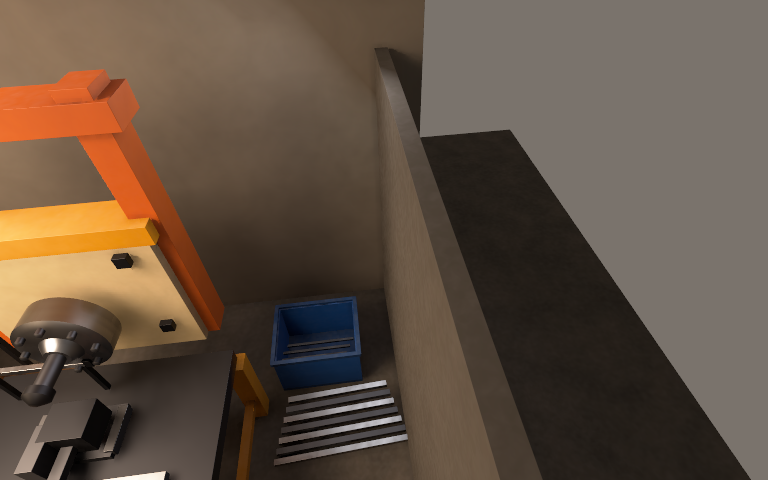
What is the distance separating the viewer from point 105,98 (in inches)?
61.64

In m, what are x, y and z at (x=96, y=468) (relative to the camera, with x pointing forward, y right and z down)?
(2.072, -1.470, 1.168)

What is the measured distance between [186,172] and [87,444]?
166.4 centimetres

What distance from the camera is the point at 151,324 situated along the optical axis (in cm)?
243.4

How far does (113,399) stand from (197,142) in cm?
161.5

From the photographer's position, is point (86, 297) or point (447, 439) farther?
point (86, 297)

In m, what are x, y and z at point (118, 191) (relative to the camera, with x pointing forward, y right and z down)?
(1.844, -1.208, -0.221)

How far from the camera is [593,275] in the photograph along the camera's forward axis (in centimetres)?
392.9

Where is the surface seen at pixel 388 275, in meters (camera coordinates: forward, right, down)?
(3.106, 0.034, 0.272)

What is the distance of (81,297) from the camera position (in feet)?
7.228

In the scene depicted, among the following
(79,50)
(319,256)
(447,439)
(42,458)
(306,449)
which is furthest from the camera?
(319,256)

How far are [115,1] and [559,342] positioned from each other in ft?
12.359

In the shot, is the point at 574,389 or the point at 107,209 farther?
the point at 574,389

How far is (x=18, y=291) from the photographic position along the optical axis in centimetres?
211.6

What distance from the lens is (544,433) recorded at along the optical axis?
289.7 centimetres

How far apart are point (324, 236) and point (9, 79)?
2.101m

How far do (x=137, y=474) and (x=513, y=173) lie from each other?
15.470 ft

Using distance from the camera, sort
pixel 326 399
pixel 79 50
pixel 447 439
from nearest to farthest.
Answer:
pixel 447 439
pixel 79 50
pixel 326 399

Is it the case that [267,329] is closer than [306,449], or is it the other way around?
[306,449]

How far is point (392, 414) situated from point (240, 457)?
1.040 metres

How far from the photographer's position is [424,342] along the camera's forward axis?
153.5cm

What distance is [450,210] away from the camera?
184.22 inches

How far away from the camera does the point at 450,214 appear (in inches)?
182.24
